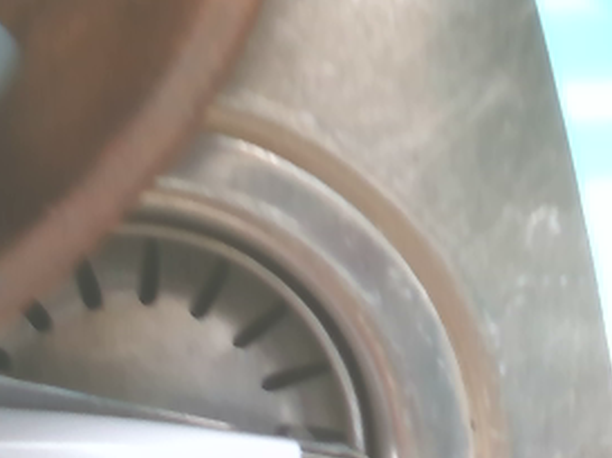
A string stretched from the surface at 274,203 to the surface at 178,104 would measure 6.0 cm.
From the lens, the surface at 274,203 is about 21.0 cm away.
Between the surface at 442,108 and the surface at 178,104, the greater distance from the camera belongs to the surface at 442,108.
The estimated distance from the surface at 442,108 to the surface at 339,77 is 1.7 cm.
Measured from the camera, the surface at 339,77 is 20.7 cm away.
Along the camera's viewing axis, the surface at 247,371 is 21.7 cm out.
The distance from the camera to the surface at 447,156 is 20.8 cm.
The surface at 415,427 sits 21.3 cm from the camera.
